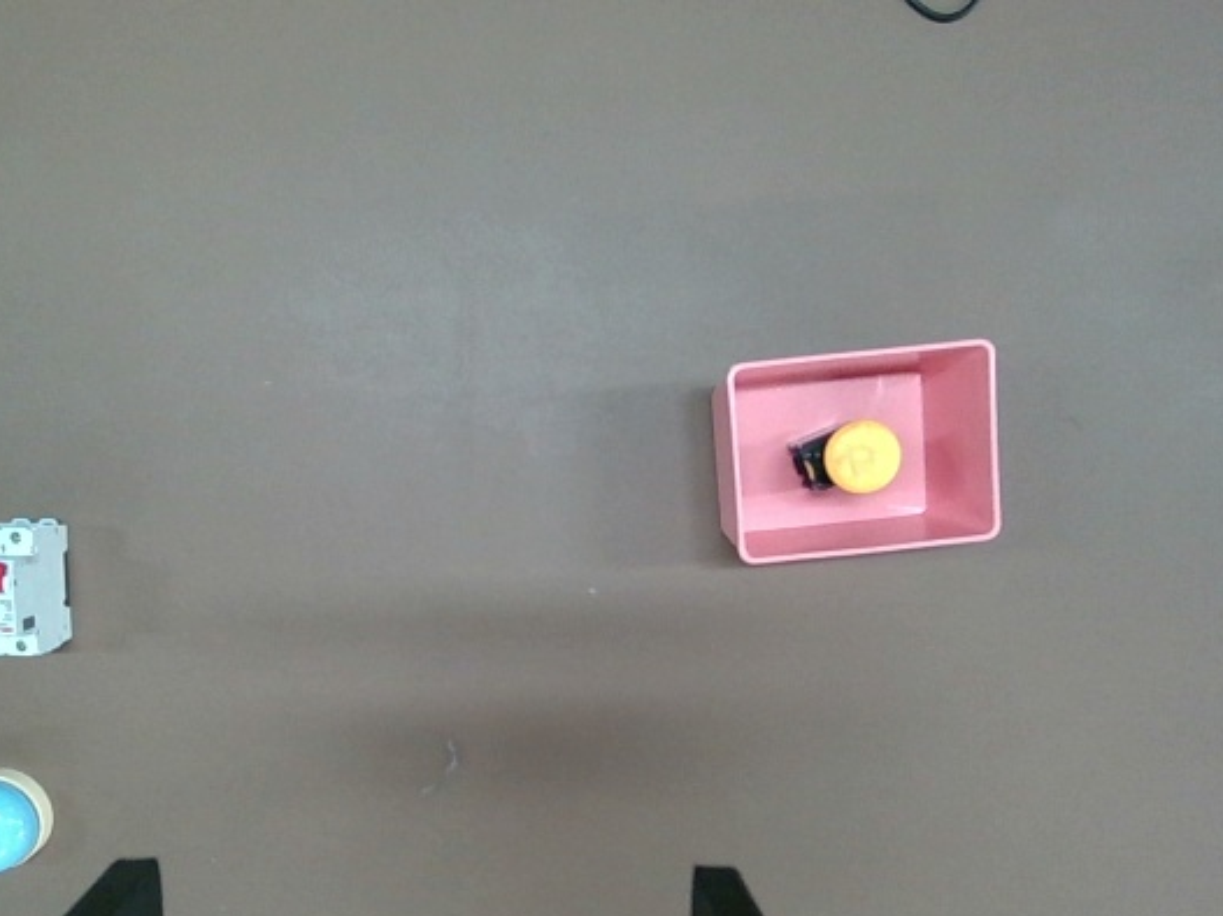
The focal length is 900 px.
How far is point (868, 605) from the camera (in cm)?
56.6
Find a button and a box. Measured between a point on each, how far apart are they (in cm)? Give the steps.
Button: at (866, 459), depth ≈ 47.3 cm
Box: at (861, 540), depth ≈ 50.8 cm
Gap in the image plane ≈ 4.4 cm
Depth gap = 50.8 − 47.3 = 3.5 cm
Total distance = √(gap in the image plane² + depth gap²) = √(4.4² + 3.5²) = 5.6 cm
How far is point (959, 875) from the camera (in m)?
0.588
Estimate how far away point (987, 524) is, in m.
0.494
